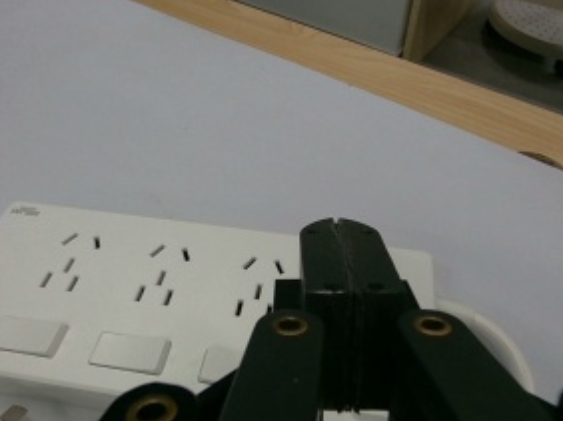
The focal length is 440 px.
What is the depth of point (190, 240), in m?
0.205
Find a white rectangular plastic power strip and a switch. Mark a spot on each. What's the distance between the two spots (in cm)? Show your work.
White rectangular plastic power strip: pixel (98, 302), depth: about 18.3 cm
Switch: pixel (26, 336), depth: about 17.2 cm
Gap across the image: about 2.7 cm
Depth gap = 18.3 - 17.2 = 1.1 cm
Straight-line distance = sqrt(gap across the image^2 + depth gap^2) = sqrt(2.7^2 + 1.1^2) = 2.9 cm
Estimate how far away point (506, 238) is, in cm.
24.0
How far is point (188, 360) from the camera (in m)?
0.168
